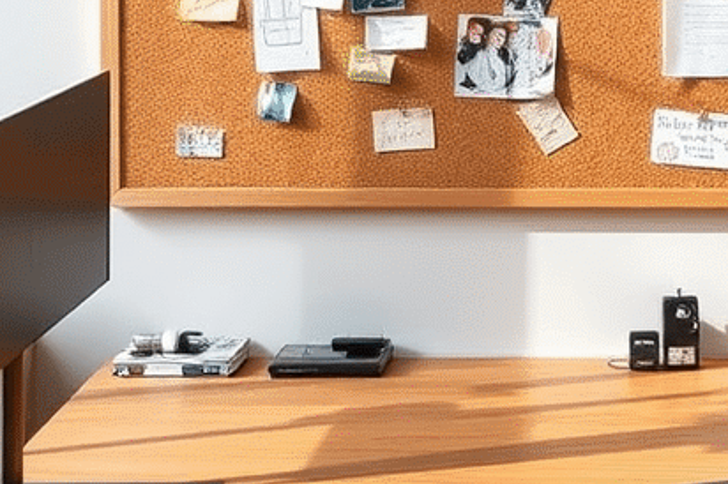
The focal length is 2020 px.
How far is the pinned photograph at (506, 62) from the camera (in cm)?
301.2
